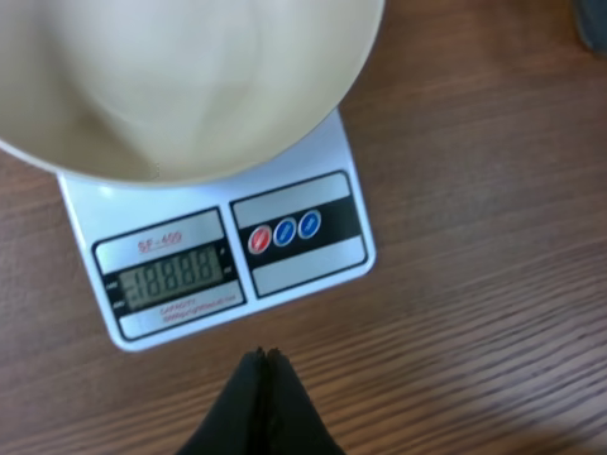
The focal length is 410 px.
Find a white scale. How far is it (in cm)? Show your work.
Position in the image: (202, 253)
Edges: (86, 266), (359, 188)
Apparent span = √((359 - 86)² + (266 - 188)²) = 284 px
True span ≈ 15.1 cm
Depth = focal length · true span / apparent span = 410 · 15.1 / 284 = 21.8 cm
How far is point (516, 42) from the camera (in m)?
0.272
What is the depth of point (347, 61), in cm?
15.2
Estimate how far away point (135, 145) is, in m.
0.192
